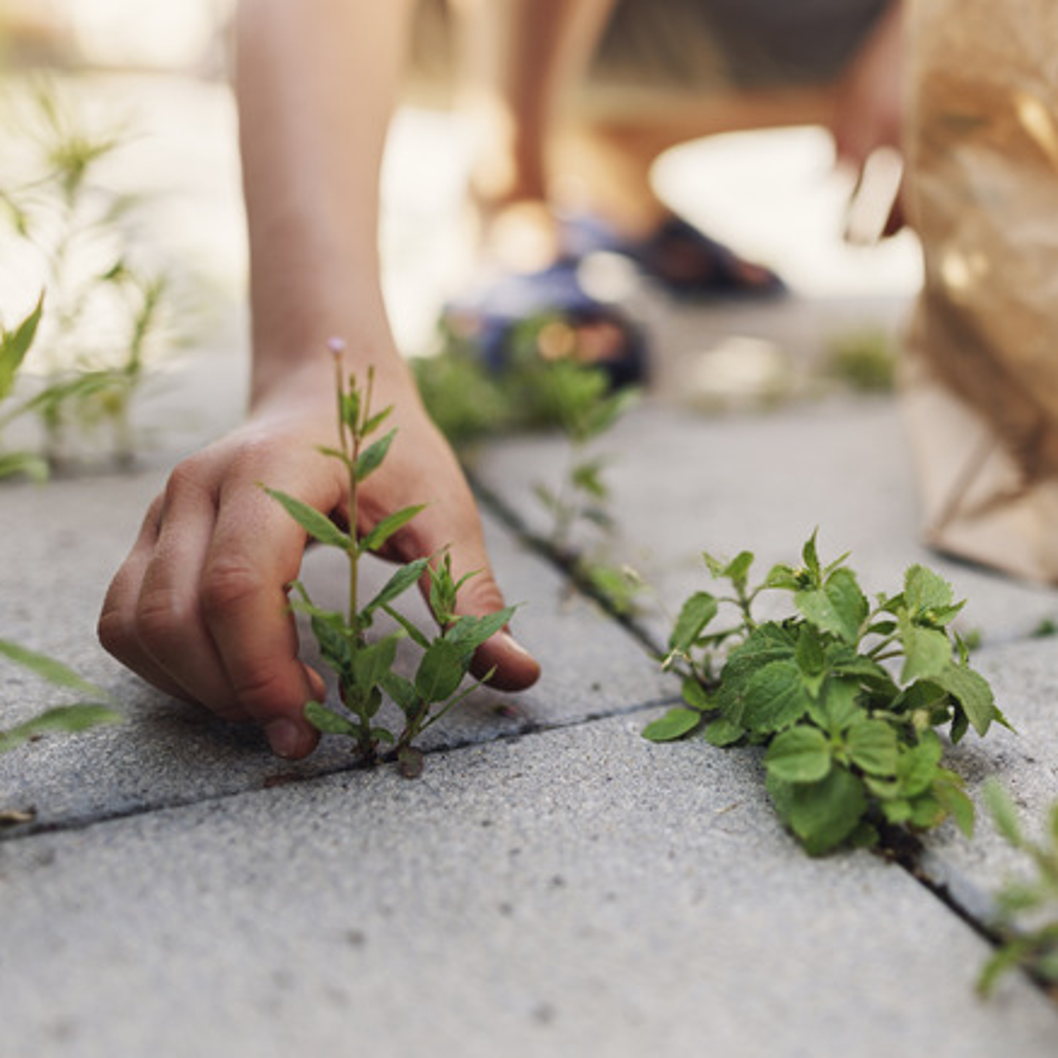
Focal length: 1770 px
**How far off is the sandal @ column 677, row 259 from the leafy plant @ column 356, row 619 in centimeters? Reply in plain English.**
The estimated distance from the sandal @ column 677, row 259 to the leafy plant @ column 356, row 619 is 67.8 centimeters.

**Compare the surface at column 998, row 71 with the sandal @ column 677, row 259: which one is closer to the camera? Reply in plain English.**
Out of the surface at column 998, row 71 and the sandal @ column 677, row 259, closest to the camera is the surface at column 998, row 71.

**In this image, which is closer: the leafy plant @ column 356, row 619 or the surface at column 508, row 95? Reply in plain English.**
Between the surface at column 508, row 95 and the leafy plant @ column 356, row 619, the nearer to the camera turns out to be the leafy plant @ column 356, row 619.

